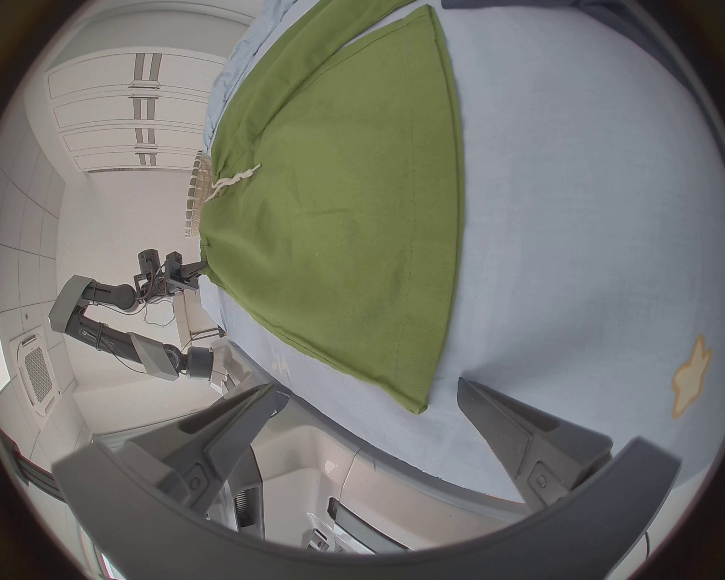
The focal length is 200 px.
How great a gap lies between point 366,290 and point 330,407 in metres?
0.12

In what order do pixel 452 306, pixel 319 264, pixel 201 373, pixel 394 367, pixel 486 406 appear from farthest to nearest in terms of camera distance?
pixel 201 373
pixel 319 264
pixel 394 367
pixel 452 306
pixel 486 406

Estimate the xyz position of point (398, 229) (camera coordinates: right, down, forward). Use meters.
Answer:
(0.020, -0.033, 0.101)

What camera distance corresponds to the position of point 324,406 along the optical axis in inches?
6.75

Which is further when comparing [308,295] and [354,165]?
[308,295]

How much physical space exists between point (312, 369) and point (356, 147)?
185mm

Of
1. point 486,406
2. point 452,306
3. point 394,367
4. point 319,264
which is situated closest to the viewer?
point 486,406

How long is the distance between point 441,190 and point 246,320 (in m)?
0.33

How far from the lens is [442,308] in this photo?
8.9cm

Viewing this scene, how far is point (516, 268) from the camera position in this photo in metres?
0.07

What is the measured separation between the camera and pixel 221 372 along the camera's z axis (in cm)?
37.4

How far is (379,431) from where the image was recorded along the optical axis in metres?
0.13

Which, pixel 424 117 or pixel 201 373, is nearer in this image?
pixel 424 117

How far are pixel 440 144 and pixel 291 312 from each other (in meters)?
0.16

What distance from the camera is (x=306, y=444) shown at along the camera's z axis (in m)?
0.16

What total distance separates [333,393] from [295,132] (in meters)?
0.25

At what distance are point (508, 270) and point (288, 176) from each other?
196 millimetres

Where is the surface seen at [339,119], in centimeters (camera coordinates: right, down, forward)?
(-1.7, -13.1, 11.9)

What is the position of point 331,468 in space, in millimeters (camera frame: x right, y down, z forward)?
(-29, 171, 148)

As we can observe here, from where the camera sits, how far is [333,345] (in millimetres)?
142

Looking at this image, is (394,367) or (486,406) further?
(394,367)

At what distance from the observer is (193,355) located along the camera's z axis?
0.37 metres

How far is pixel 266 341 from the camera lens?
243mm
